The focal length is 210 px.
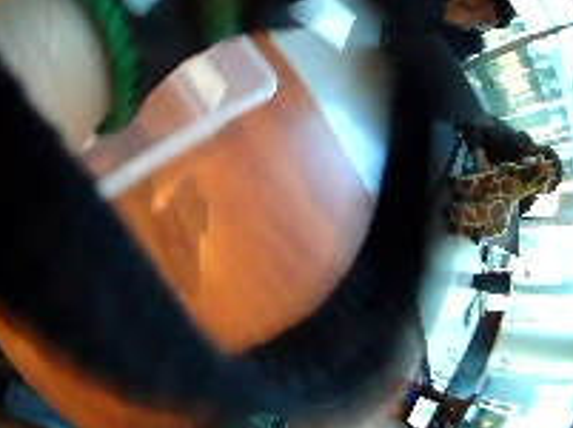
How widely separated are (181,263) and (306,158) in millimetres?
227

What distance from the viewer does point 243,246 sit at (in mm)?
260

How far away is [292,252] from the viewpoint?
0.295 m

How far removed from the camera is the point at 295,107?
316 millimetres

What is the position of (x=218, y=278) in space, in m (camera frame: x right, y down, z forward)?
(-0.079, 0.077, 0.240)

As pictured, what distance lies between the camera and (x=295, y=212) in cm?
30.2

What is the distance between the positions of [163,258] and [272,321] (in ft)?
0.535

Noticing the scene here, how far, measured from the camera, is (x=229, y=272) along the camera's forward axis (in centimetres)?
24.8

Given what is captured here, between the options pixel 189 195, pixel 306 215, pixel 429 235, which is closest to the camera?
pixel 189 195

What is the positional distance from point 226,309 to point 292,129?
26.5 centimetres

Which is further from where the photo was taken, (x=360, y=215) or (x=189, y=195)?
(x=360, y=215)

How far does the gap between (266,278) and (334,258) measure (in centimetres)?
11.9

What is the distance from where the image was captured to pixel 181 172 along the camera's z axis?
0.750 ft

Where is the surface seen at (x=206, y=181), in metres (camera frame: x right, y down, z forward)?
(-0.094, -0.039, 0.242)

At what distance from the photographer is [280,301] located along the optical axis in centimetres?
28.0

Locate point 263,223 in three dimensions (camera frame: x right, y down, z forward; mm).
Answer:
(-29, 13, 276)

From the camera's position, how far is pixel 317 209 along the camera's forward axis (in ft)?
1.059

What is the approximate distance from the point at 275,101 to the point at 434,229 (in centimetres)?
49.0

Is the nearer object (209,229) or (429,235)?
(209,229)

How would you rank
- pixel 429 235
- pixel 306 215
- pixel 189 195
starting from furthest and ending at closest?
pixel 429 235 → pixel 306 215 → pixel 189 195

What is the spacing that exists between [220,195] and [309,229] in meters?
0.136

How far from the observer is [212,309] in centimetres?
23.3
